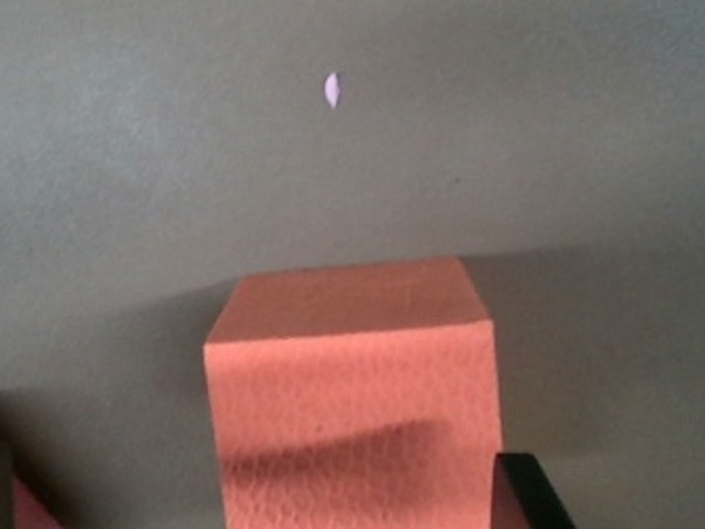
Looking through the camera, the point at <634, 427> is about 0.237 m away.
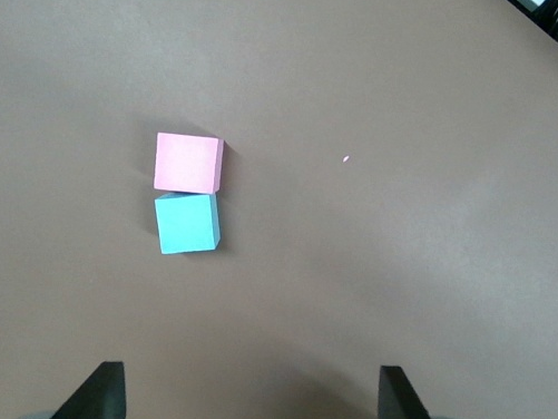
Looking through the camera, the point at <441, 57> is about 0.510 m away.
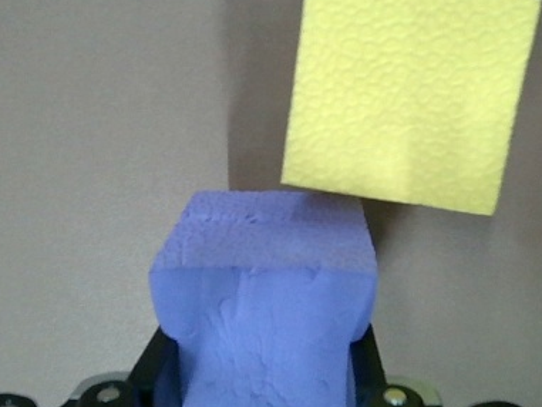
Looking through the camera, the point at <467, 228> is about 0.218 m away.
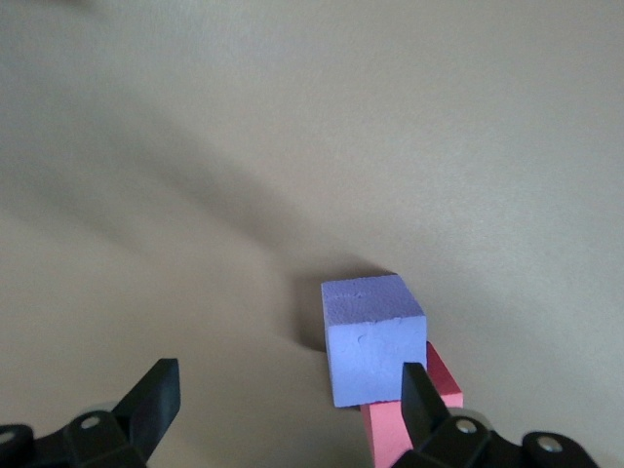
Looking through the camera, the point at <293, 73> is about 0.229 m away.
